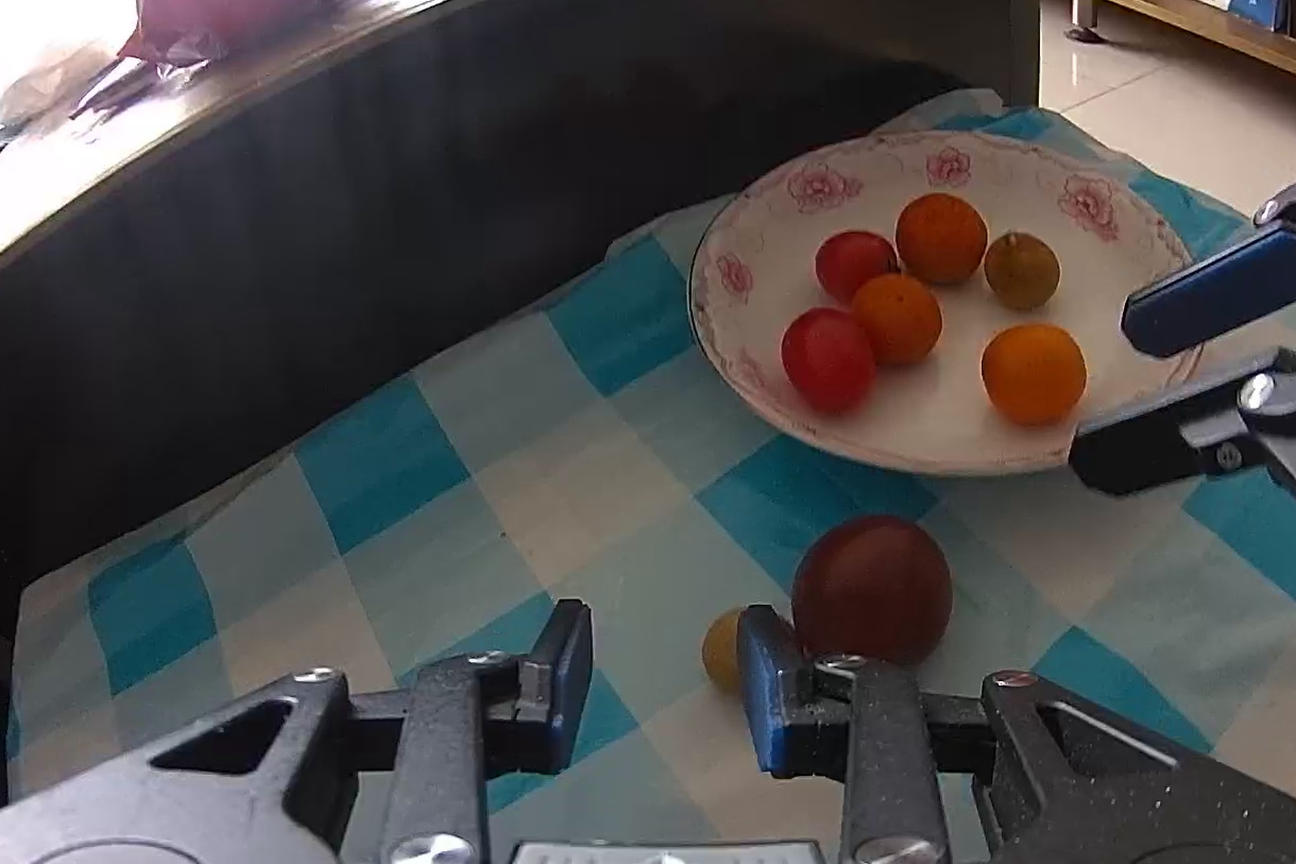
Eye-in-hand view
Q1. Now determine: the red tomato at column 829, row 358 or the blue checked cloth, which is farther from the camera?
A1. The blue checked cloth.

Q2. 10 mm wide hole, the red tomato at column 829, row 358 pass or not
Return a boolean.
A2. False

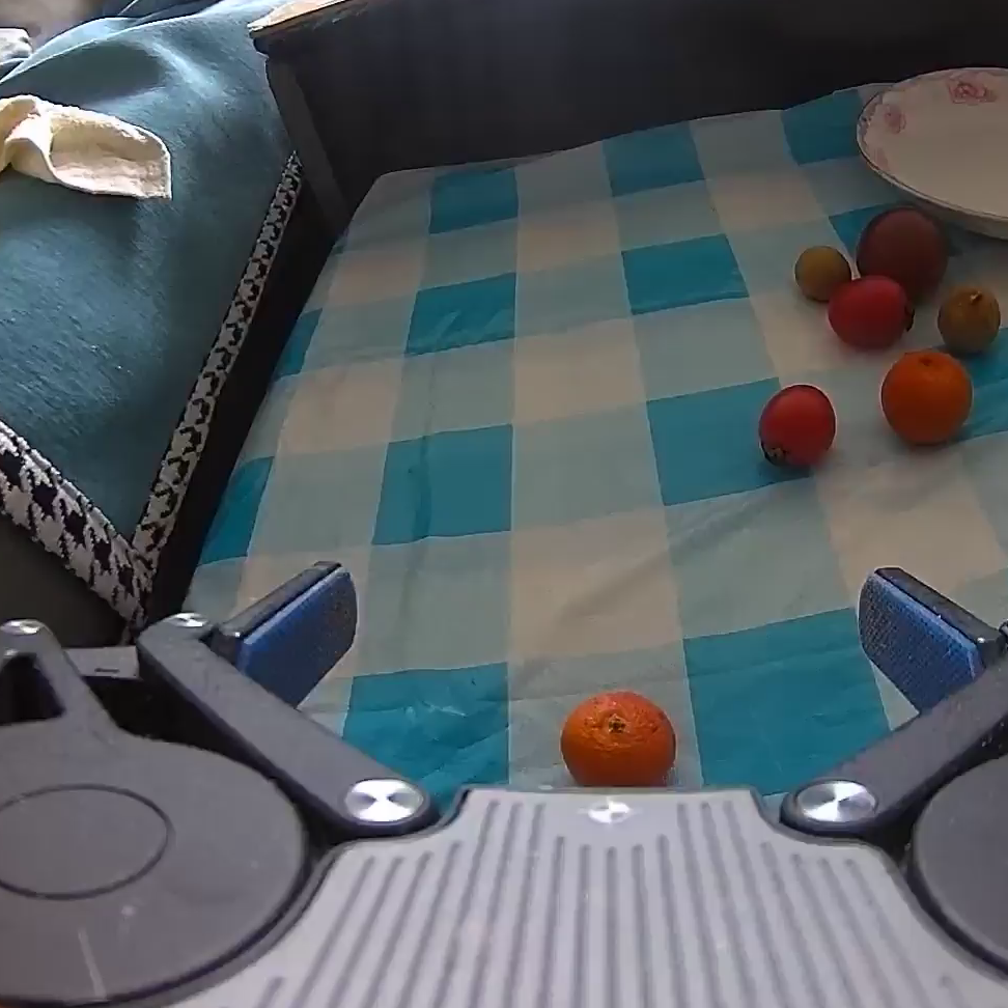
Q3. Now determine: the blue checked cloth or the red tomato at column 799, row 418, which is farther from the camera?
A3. The blue checked cloth.

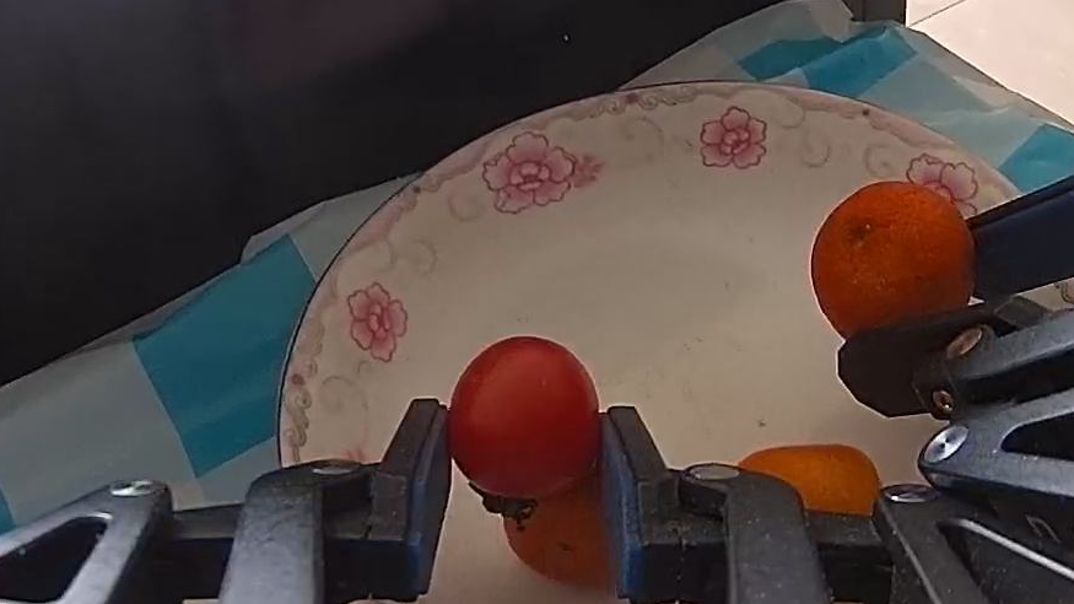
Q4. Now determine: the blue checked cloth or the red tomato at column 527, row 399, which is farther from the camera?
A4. The blue checked cloth.

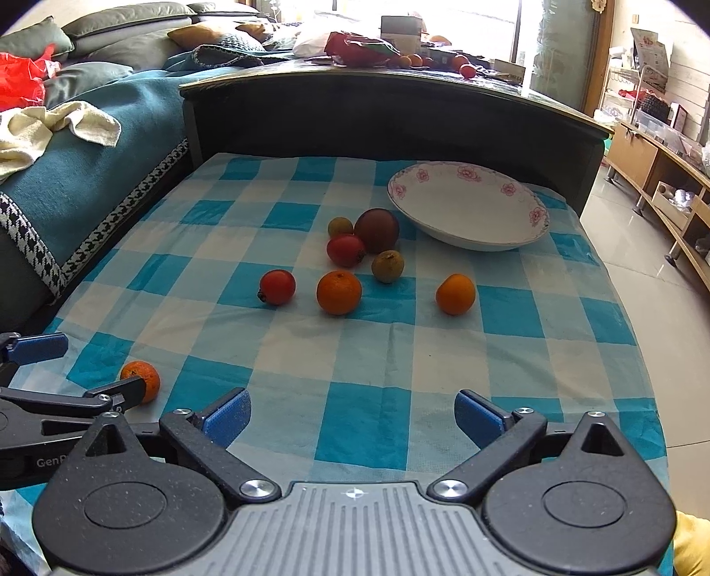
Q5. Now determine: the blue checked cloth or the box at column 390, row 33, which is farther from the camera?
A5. The box.

